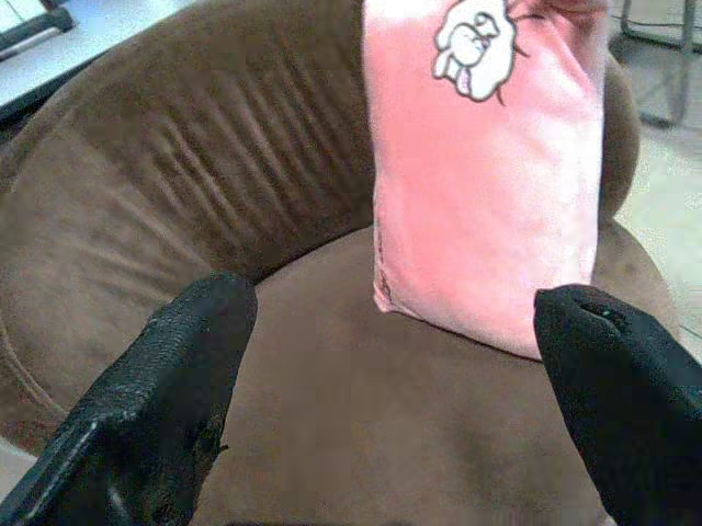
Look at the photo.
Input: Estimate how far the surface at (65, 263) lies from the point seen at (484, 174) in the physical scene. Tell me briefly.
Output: Somewhere around 47 centimeters.
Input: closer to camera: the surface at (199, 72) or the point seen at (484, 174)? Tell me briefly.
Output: The point seen at (484, 174).
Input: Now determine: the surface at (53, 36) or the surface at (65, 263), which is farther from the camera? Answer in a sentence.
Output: I think the surface at (53, 36).
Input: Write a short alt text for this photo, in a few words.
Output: Pink plush item on a brown rounded chair
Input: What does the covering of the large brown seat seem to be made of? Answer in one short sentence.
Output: It seems to be made of a soft, velvety fabric.
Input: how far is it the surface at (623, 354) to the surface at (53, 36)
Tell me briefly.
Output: 106 centimeters or so.
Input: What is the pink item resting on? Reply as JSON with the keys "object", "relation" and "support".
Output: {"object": "pink item", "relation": "on", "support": "brown chair"}
